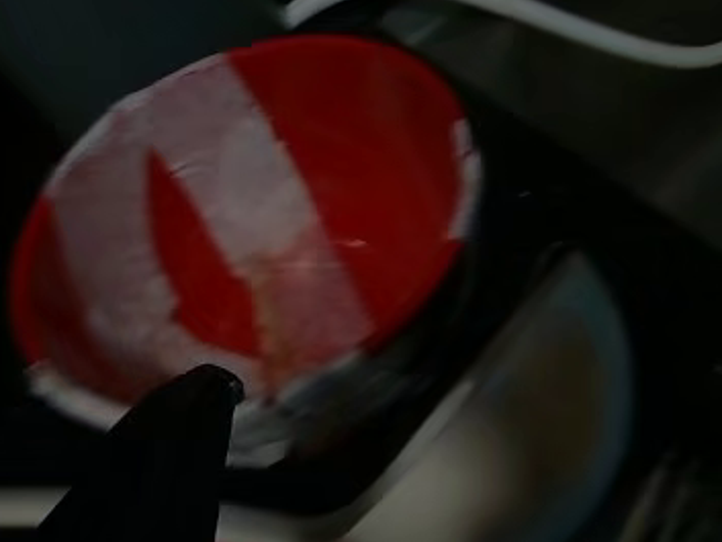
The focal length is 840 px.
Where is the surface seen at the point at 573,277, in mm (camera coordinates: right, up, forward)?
(40, -1, 154)

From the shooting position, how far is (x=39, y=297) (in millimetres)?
224

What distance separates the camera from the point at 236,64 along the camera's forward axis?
256 mm

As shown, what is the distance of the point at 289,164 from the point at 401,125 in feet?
0.181

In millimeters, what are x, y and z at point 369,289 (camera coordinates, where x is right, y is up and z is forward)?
(3, -6, 267)

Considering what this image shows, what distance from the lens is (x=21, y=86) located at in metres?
0.316

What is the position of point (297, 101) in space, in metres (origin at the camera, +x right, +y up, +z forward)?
(-0.020, 0.053, 0.261)

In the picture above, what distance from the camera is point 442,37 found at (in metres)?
0.381

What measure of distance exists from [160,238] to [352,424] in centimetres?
11.8

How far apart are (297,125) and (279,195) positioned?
0.026 m

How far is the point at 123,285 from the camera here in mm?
261

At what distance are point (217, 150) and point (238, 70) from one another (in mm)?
28

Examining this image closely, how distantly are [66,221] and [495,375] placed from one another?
149mm

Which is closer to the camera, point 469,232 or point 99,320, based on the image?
point 469,232

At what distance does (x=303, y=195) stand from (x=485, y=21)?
155mm

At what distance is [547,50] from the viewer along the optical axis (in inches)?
15.70

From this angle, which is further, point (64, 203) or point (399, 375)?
point (64, 203)

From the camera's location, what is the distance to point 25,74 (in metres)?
0.307

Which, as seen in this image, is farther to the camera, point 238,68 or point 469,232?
point 238,68

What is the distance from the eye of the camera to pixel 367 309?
0.263m

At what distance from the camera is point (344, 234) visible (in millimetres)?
279
